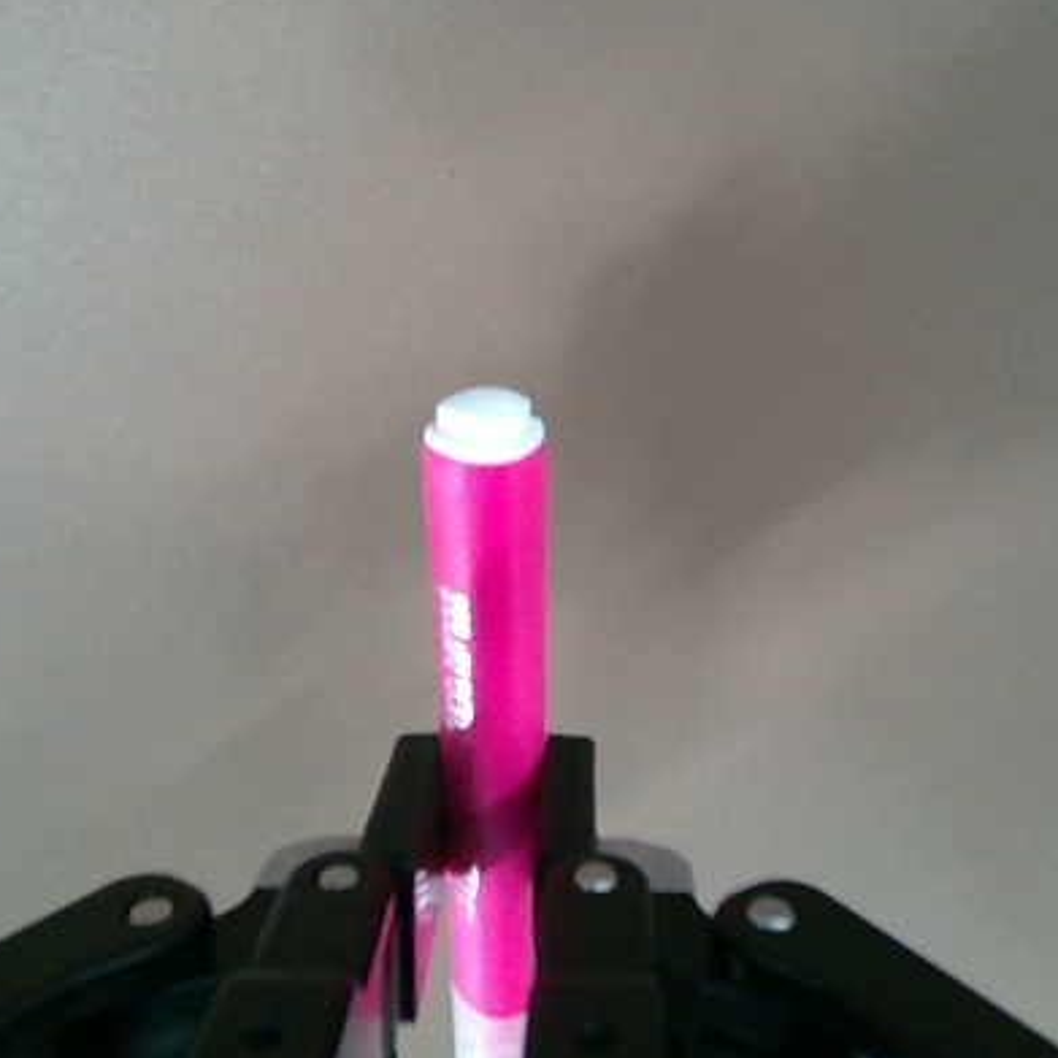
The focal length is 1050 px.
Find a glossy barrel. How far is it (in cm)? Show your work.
Position in the image: (480, 631)
Opposite edges: (439, 726), (545, 726)
Size in pixels = 545 - 439 = 106 px
Actual size: about 1.4 cm
Distance from the camera = focal length * actual size / size in pixels = 1050 * 1.4 / 106 = 13.9 cm
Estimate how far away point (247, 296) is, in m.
0.205
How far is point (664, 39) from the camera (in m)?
0.198
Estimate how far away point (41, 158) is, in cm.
19.3
